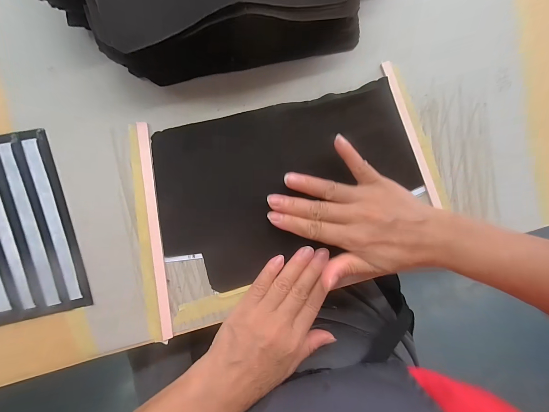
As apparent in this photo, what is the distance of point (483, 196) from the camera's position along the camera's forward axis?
0.30 meters

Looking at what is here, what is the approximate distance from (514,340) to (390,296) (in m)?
0.15

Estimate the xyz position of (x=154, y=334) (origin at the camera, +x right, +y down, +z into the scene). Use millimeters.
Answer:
(-123, 132, 267)

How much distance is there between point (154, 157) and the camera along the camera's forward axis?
254mm

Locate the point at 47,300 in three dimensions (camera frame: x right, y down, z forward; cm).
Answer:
(-21.8, 9.0, 25.0)

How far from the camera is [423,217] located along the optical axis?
24.5cm

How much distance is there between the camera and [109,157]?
252 mm

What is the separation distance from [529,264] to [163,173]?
336 millimetres

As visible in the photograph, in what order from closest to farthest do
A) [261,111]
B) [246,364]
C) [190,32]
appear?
[190,32] < [246,364] < [261,111]

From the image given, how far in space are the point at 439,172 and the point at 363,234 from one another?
0.13 metres

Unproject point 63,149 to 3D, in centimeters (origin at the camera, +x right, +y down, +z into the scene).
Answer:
(-19.8, -5.3, 24.5)

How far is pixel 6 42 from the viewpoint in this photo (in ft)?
0.74

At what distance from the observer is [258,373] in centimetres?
23.8

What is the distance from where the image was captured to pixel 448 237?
23.8cm

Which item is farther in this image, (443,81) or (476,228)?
(443,81)

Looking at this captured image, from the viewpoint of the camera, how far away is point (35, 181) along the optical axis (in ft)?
0.80

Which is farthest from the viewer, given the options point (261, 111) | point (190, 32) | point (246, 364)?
point (261, 111)

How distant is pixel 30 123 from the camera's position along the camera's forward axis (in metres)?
0.24

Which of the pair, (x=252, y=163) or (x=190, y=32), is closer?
(x=190, y=32)

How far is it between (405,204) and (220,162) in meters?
0.19

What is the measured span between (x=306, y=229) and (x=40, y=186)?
0.25 metres

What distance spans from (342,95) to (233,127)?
12.0 cm
